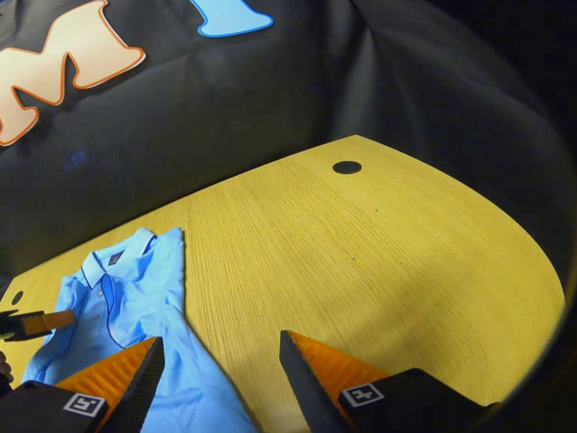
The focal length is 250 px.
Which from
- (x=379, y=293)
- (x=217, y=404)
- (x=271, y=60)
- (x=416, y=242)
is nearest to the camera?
(x=217, y=404)

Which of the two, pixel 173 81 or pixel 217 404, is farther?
pixel 173 81

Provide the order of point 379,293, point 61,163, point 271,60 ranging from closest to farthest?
point 379,293
point 61,163
point 271,60

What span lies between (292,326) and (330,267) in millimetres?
89

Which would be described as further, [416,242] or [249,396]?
[416,242]

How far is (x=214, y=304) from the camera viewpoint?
247 mm

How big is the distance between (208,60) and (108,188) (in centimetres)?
36.6

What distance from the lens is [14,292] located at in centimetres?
28.2

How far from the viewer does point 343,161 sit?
48.2 cm

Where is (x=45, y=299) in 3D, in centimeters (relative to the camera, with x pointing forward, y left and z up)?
(26.4, 46.4, -18.5)

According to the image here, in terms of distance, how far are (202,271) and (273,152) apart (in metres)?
0.353

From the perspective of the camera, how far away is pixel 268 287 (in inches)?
10.27

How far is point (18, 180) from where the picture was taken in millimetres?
259

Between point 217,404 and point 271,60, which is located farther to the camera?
point 271,60

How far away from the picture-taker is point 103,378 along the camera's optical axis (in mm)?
59

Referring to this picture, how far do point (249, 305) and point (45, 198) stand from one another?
0.497 metres

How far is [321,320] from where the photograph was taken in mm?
217

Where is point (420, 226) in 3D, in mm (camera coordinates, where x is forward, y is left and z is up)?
(296, -184, -10)

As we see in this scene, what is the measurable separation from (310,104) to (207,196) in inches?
13.45

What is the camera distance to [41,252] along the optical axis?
360mm

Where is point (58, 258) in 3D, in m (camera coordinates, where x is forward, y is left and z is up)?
(0.378, 0.546, -0.107)

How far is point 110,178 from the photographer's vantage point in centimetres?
38.4

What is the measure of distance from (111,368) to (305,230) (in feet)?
0.944
